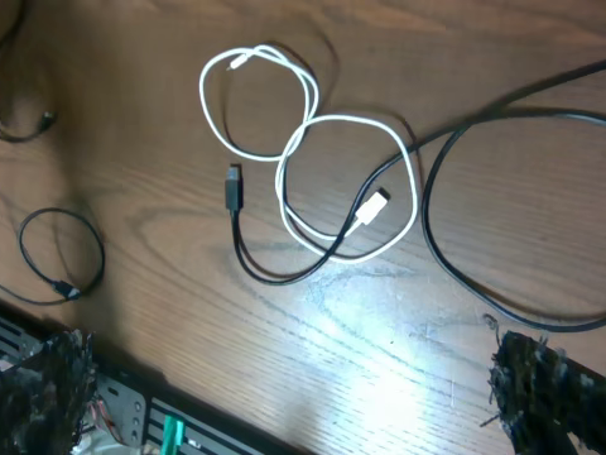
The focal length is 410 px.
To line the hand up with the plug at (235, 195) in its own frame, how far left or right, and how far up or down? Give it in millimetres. 43mm left; 60mm down
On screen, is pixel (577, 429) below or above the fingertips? below
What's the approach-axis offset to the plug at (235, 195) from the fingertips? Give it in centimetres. 28.3cm
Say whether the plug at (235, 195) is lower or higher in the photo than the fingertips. higher
